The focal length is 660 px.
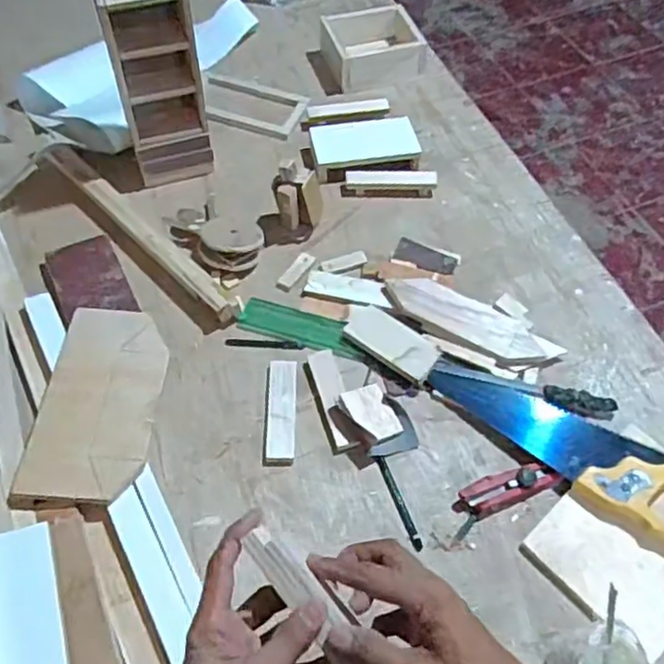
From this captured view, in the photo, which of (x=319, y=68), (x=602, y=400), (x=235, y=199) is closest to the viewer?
(x=602, y=400)

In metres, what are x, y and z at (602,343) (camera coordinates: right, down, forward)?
(0.361, 0.016, 0.873)

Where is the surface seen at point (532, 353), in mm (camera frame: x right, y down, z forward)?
(255, 27, 835)

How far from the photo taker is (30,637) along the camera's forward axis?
62.2 centimetres

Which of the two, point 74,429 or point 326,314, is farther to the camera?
point 326,314

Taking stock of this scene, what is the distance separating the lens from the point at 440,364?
32.94 inches

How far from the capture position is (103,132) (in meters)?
1.034

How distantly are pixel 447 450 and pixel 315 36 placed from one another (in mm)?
891

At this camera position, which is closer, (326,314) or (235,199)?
(326,314)

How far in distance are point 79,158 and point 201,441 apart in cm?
53.1

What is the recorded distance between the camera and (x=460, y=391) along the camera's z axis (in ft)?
2.686

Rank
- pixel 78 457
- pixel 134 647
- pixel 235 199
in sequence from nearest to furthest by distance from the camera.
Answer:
1. pixel 134 647
2. pixel 78 457
3. pixel 235 199

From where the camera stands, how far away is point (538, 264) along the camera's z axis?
96.5cm

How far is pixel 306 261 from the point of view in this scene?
0.933 metres

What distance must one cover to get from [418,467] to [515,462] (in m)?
0.113

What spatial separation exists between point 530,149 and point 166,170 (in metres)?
1.415

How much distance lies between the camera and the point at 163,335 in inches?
33.96

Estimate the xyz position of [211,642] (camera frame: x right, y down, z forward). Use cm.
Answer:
(-7.4, 19.1, 41.0)

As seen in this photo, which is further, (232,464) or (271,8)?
(271,8)

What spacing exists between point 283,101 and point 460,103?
1.042ft

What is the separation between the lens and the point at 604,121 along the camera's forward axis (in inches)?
83.09

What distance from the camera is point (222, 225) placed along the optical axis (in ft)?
3.020

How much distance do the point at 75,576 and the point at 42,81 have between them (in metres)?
0.824
